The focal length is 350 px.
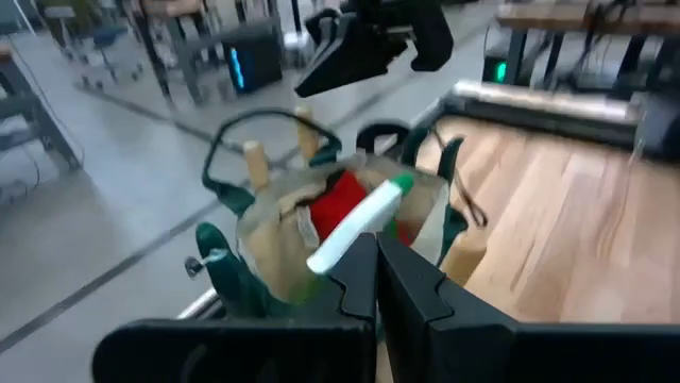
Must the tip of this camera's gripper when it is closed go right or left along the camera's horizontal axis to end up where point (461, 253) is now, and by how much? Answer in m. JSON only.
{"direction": "right", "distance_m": 0.056}

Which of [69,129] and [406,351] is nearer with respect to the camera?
[406,351]

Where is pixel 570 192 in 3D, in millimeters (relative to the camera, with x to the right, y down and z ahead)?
(309, -3, 463)

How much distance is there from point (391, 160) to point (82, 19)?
4.686 m

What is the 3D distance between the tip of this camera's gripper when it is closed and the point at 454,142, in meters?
0.188

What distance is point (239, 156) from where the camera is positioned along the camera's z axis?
2.369 meters

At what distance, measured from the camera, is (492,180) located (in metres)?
0.502

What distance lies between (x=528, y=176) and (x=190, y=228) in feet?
5.616

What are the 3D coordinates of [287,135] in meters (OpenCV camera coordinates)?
(-0.405, -0.434, 2.549)

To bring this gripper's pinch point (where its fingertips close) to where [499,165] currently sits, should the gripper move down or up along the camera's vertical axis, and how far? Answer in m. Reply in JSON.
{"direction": "up", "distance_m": 0.064}

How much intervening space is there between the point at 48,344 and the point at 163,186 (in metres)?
1.045

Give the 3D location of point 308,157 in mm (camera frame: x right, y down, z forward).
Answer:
(-30, -33, 312)

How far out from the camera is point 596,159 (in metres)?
0.516

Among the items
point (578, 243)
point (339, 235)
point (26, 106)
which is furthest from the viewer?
point (26, 106)

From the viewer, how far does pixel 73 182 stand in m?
2.290

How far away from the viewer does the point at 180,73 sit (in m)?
3.312

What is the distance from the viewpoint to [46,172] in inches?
92.91

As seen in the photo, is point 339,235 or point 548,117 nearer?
point 339,235

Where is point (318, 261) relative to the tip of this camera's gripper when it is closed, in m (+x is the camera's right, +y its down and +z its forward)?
(-0.025, 0.023, 0.106)

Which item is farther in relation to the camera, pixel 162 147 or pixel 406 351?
pixel 162 147

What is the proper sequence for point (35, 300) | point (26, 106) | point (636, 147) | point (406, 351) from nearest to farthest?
point (406, 351) < point (636, 147) < point (35, 300) < point (26, 106)

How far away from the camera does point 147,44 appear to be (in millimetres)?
3109

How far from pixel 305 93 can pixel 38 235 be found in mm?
2301

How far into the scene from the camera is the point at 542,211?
0.440 m

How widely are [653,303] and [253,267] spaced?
372 mm

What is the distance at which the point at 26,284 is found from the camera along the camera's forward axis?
5.250ft

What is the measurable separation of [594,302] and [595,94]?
2350mm
